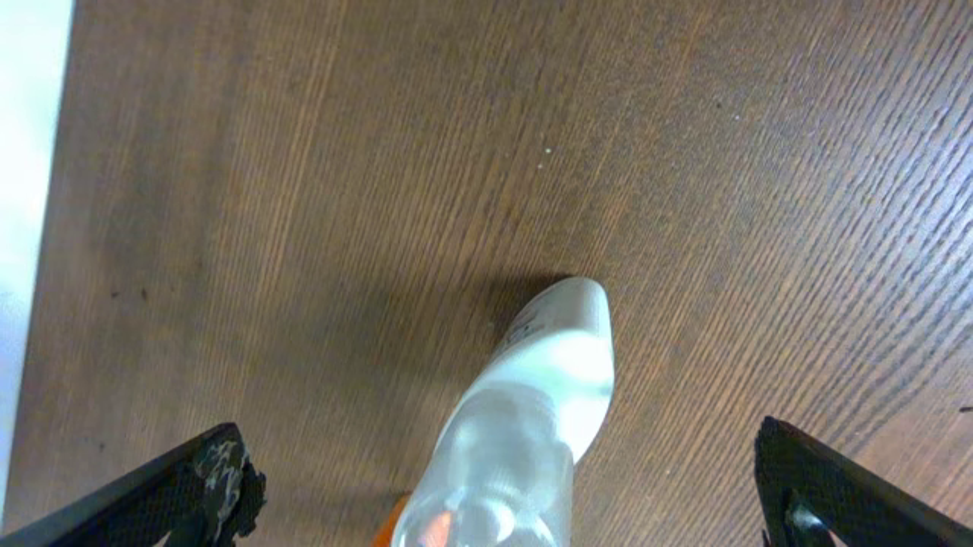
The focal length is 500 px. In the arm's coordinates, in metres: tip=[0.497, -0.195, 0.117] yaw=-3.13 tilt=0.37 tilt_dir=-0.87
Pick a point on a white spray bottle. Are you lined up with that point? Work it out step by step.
White spray bottle: at (491, 496)
Where the gripper would land: (481, 452)
Gap right in the picture ≈ 0.004 m
Gap up in the picture ≈ -0.003 m
Picture right, in the arm's axes = (cos(yaw), sin(yaw)) = (cos(-3.13), sin(-3.13)) = (-1.000, -0.012)
Picture up, in the arm's axes = (-sin(yaw), cos(yaw)) = (0.012, -1.000)
Move = gap right × picture right + gap up × picture up = 0.004 × (-1.000, -0.012) + (-0.003) × (0.012, -1.000) = (-0.004, 0.003) m
Target = tip + move = (0.497, -0.195) + (-0.004, 0.003) = (0.493, -0.192) m
Length of the move = √((-0.004)² + 0.003²) = 0.005 m
Lined up (within 0.02 m)? 0.005 < 0.02, so yes
